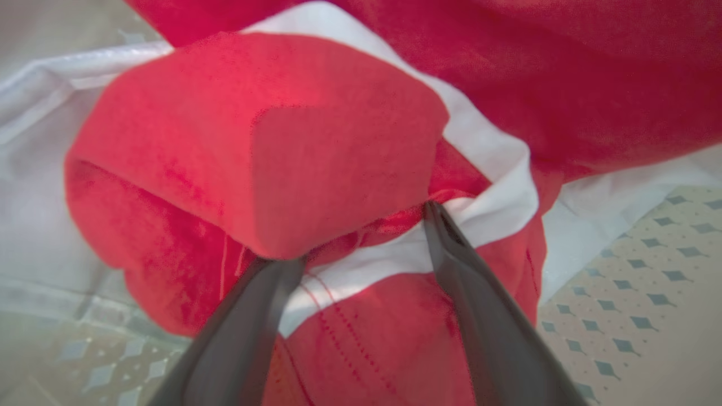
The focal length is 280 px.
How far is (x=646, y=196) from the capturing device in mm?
142

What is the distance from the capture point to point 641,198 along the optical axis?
0.143 metres

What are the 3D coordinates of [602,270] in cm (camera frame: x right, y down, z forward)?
(13.2, 4.2, 14.7)

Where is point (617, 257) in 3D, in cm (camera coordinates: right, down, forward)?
(13.8, 3.5, 14.5)

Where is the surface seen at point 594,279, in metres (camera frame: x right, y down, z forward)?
(0.128, 0.047, 0.149)

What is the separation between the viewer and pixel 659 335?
110 mm

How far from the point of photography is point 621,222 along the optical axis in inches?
5.90

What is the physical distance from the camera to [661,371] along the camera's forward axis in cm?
10.1

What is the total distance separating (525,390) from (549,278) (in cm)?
14.0

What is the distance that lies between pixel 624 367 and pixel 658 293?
38mm

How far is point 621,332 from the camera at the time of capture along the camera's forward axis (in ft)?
0.401

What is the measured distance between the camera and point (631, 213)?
14.7 centimetres

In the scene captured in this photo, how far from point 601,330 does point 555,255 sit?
4.5cm

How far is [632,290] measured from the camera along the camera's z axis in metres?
0.129

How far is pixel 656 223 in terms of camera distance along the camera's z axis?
0.138 meters
